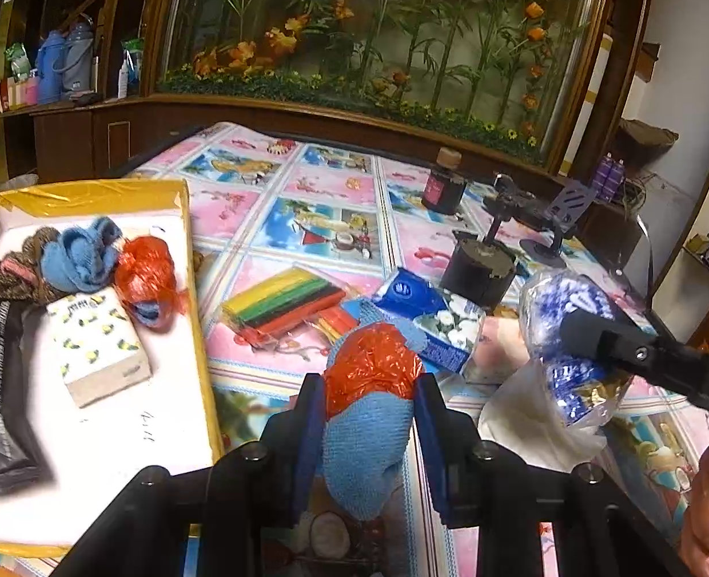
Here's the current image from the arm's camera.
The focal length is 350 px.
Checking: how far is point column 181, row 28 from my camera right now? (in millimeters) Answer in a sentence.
The depth of point column 181, row 28 is 1046 mm.
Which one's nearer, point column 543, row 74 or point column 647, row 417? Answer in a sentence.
Comparing how far point column 543, row 74 and point column 647, row 417 are from the camera, the nearer is point column 647, row 417.
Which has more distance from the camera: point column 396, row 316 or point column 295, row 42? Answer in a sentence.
Seen from the camera, of point column 295, row 42 and point column 396, row 316 the further one is point column 295, row 42.
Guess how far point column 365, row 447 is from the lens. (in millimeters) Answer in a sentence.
Along the camera's viewing axis, point column 365, row 447 is 104 mm out.
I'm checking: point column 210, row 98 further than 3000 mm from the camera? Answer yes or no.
No
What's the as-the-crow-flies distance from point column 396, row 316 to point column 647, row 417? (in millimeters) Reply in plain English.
Straight-line distance, point column 396, row 316 to point column 647, row 417: 271 mm.
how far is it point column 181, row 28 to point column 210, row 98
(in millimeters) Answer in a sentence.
The direct distance between point column 181, row 28 and point column 210, row 98 works out to 402 mm.
